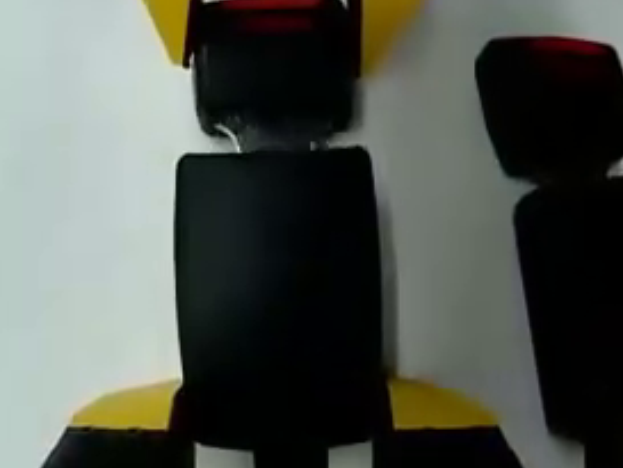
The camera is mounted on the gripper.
- camera-to-pixel (x=147, y=126) distance: 157 millimeters.
- pixel (x=58, y=332) depth (from camera): 136 millimeters.
- viewer distance to pixel (x=498, y=179): 156 millimeters.
- est. distance pixel (x=142, y=277) to pixel (x=147, y=126): 53 millimeters.
- pixel (x=585, y=17) depth estimate: 181 millimeters.
